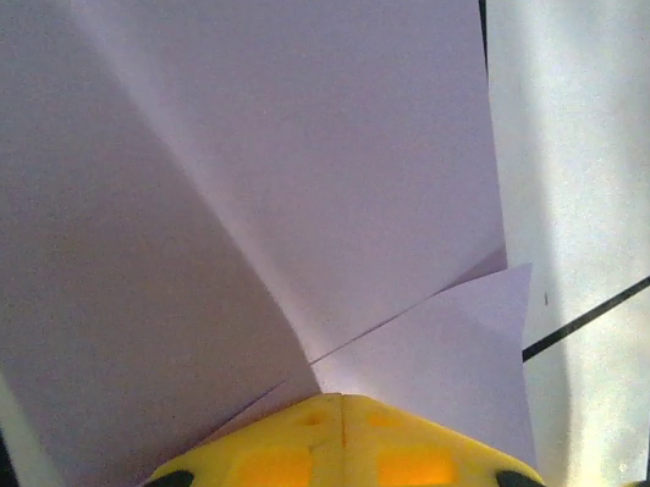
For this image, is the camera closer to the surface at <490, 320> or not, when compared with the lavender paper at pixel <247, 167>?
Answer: no
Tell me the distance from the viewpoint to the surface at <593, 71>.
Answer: about 128 millimeters
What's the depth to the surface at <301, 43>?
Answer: about 79 millimeters
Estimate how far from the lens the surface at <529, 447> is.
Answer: about 140 millimeters
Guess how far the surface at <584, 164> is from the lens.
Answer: about 132 millimeters
